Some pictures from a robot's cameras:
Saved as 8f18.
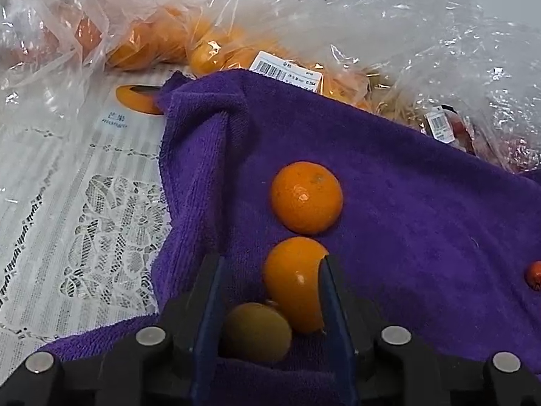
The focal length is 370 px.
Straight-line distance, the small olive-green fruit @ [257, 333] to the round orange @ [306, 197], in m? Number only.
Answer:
0.083
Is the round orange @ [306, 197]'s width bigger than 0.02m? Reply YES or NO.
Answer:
YES
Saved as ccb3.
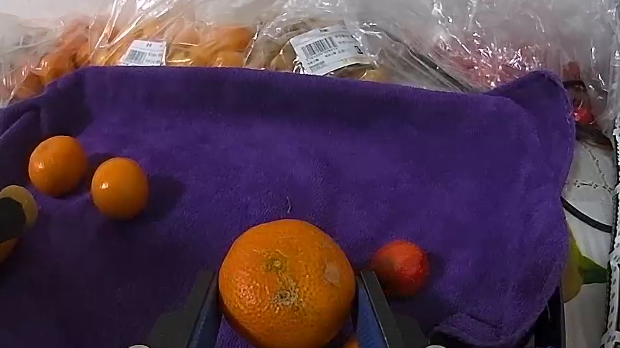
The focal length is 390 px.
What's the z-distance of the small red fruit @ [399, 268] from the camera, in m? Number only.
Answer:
0.142
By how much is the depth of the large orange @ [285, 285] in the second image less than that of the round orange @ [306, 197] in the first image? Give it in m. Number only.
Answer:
0.090
